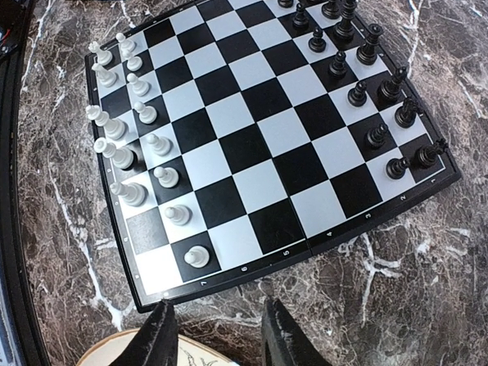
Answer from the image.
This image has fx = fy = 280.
The board near (283, 181): how far in front of the fingers, along the direction the hand points? About 4.5 in, forward only.
Along the tool's pointing axis, how far past the tip is the white pawn near (166, 175)? Still 5.0 in.
What's the camera's distance to the white chessman near (121, 156)? 8.8 in, roughly.
Is the white pawn near (166, 175) on the gripper's right or left side? For the white pawn near (166, 175), it's left.
So if I just push forward from here, do I pass within 1.6 in of the white chessman near (121, 156)? Write 1 for yes and 0 for no. 0
For the board near (283, 181), what's the left/right correction for the gripper? Looks like 1.8 in to the right.
